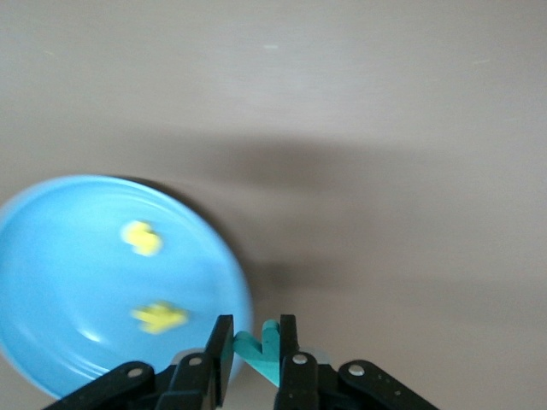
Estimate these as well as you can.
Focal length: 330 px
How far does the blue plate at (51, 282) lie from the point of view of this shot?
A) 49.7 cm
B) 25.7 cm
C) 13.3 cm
B
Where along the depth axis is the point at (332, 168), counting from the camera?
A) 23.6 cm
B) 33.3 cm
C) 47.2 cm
A
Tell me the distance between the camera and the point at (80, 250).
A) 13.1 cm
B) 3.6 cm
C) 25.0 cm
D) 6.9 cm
C
